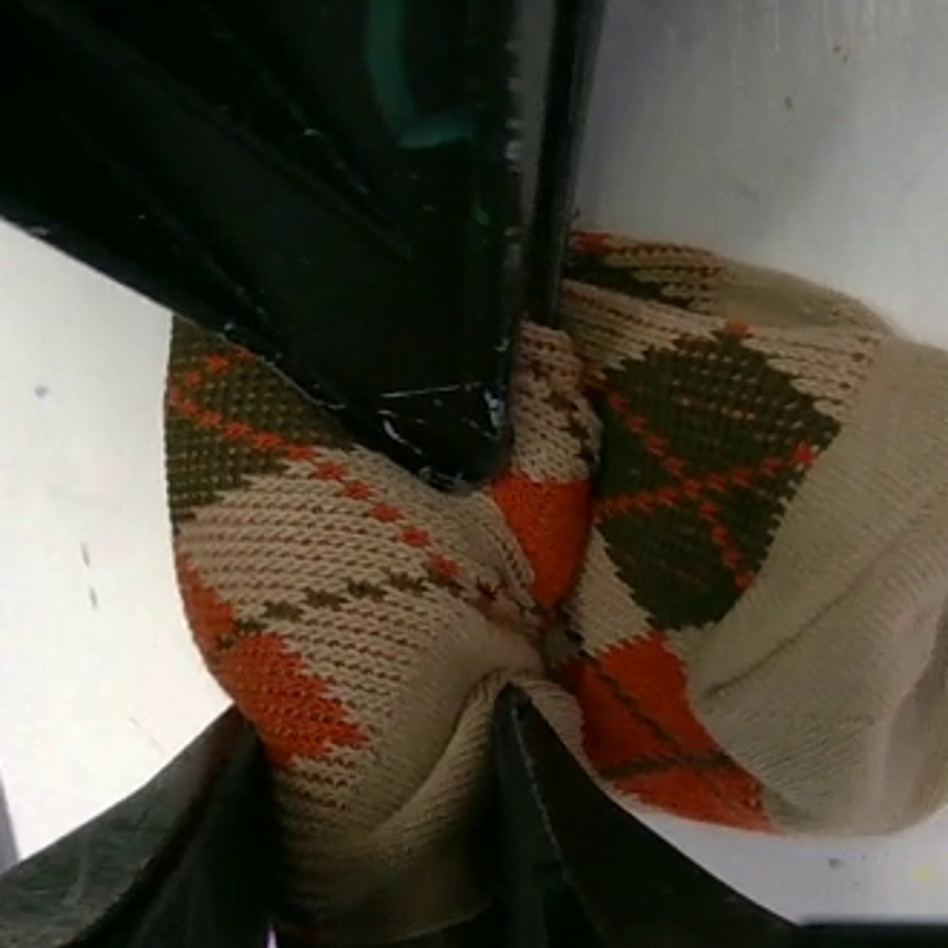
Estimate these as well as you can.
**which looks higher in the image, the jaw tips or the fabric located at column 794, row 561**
the fabric located at column 794, row 561

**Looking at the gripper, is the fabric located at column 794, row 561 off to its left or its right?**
right

